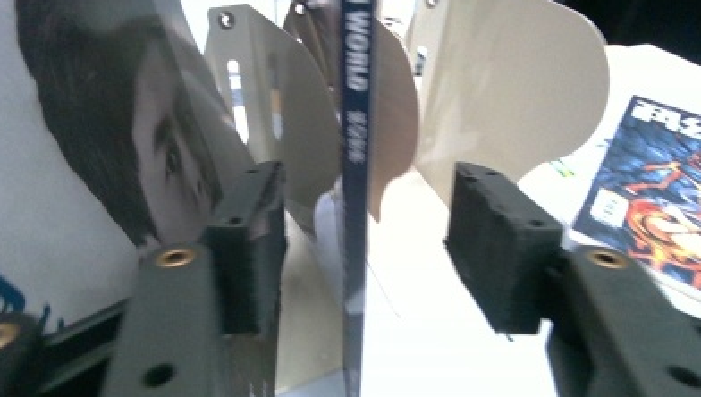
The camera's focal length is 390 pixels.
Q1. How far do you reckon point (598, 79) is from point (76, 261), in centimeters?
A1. About 21.6 centimetres apart.

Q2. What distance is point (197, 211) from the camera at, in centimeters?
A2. 16.3 centimetres or so.

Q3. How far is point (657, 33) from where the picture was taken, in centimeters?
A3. Approximately 132.5 centimetres.

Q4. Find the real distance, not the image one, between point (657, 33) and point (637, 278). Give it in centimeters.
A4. Straight line: 169.9 centimetres.

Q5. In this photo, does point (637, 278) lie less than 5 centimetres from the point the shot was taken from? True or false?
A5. False

